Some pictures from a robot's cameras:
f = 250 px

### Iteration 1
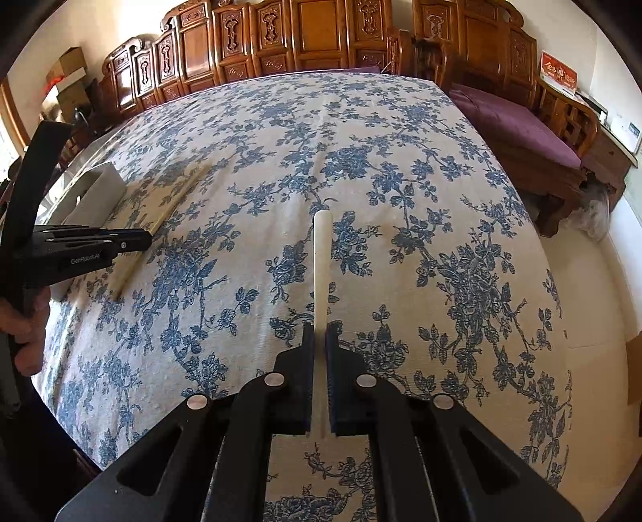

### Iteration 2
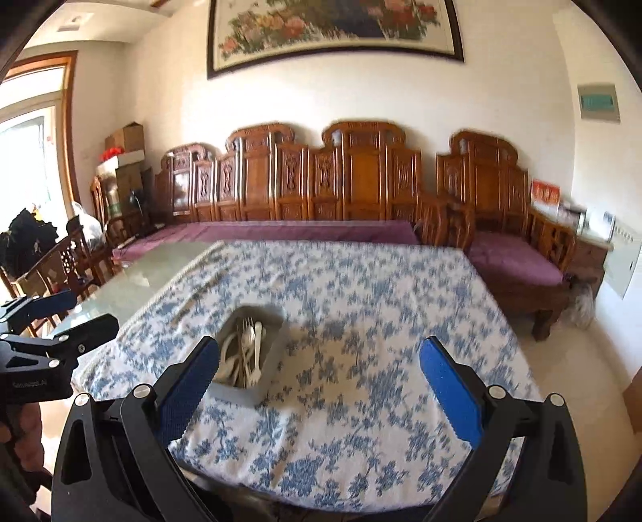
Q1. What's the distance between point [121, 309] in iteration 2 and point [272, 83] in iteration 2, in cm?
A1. 159.2 cm

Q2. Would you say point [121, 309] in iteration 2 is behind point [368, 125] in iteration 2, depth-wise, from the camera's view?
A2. No

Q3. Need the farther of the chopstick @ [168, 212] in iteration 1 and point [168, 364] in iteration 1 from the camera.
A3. The chopstick @ [168, 212] in iteration 1

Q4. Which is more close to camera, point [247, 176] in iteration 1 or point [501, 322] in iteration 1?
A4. Point [501, 322] in iteration 1

